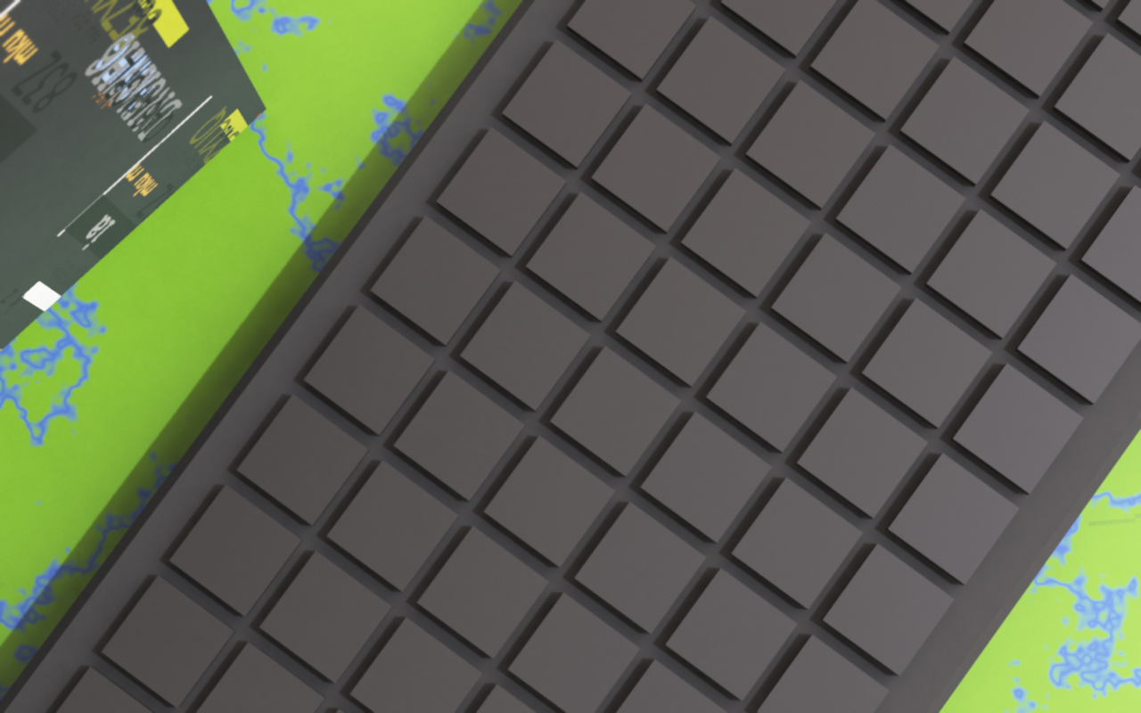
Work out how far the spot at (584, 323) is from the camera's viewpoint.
Close to 47.9 cm.

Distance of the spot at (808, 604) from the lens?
Around 47.1 cm.

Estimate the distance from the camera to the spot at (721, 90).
Around 48.0 cm.

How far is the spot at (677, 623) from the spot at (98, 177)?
My estimate is 12.2 cm.

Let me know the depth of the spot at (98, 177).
Maybe 44.6 cm.

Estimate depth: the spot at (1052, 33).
48.1 cm.

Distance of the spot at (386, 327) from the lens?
Approximately 47.6 cm.

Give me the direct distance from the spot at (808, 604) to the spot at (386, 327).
Estimated: 8.6 cm.

